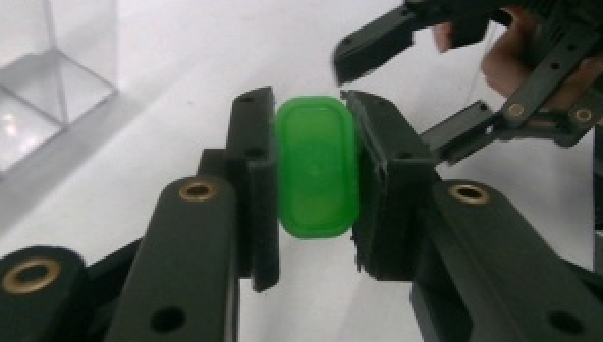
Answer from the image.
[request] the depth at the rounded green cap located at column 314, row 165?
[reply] About 0.099 m.
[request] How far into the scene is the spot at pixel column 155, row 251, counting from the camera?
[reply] 0.064 m.
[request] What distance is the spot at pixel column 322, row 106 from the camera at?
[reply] That's 0.100 m.
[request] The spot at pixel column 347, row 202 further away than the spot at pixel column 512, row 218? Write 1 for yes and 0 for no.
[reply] 1
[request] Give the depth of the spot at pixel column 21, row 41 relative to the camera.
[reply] Somewhere near 0.178 m.
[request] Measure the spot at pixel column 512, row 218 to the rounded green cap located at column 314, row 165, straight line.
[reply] My estimate is 0.041 m.
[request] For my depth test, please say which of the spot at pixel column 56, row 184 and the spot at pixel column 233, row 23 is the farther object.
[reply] The spot at pixel column 233, row 23 is farther.
